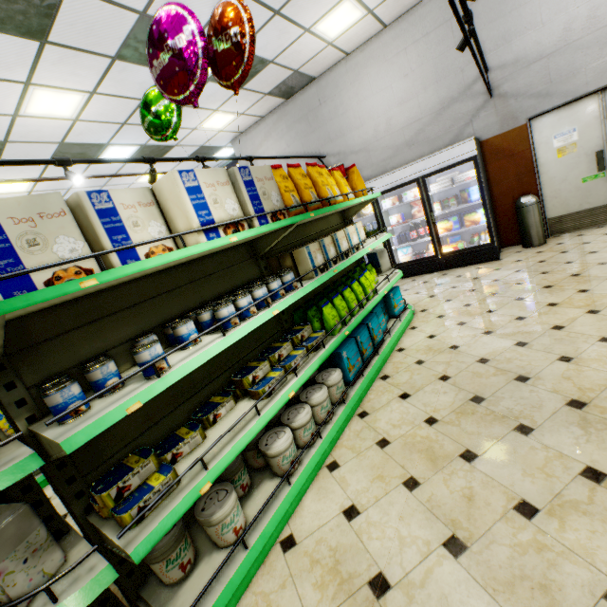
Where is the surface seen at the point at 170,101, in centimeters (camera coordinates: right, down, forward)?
(-124, -189, 283)

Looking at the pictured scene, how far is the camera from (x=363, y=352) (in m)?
3.40

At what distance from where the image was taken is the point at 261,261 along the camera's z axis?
10.00 ft

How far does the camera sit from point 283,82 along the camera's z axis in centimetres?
686

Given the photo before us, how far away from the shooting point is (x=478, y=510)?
5.66ft

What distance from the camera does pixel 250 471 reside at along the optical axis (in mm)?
2453

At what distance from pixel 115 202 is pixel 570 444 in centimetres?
314

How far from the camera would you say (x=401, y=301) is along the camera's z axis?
4.59 m

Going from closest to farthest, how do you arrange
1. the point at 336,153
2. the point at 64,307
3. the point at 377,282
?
the point at 64,307 → the point at 377,282 → the point at 336,153

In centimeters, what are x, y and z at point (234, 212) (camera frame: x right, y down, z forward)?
(-49, -65, 217)

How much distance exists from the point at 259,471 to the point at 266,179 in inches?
92.9

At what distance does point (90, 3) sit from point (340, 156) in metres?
5.35

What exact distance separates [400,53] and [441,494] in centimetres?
772

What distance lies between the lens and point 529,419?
86.0 inches

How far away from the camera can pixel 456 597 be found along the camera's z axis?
1.41 m

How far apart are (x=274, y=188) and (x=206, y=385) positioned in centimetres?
171

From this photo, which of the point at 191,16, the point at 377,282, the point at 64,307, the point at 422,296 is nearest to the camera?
the point at 64,307

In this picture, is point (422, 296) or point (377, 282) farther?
point (422, 296)

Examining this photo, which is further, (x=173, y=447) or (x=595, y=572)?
(x=173, y=447)

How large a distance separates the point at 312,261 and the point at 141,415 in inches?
72.5

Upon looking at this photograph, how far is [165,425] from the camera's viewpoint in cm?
212

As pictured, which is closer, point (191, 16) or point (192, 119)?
point (191, 16)

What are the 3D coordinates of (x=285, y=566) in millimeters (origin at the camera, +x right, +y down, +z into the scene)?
(-110, 1565, 1805)
